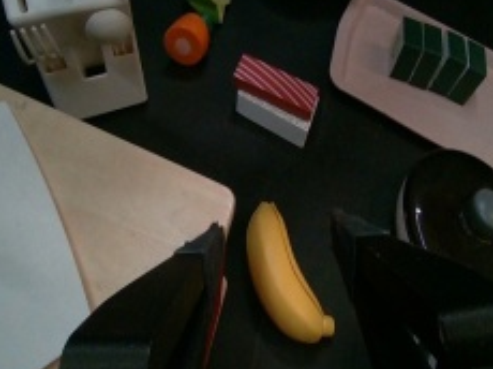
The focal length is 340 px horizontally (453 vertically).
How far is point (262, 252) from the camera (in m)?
0.244
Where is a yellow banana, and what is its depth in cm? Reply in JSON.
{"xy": [290, 273], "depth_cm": 24.0}
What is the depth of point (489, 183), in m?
0.287
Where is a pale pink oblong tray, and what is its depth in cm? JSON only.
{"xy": [487, 119], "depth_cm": 38.0}
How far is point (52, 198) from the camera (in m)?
0.146
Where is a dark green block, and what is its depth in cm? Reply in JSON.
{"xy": [440, 58], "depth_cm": 35.3}
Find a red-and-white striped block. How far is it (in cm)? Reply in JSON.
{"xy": [275, 93], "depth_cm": 30.2}
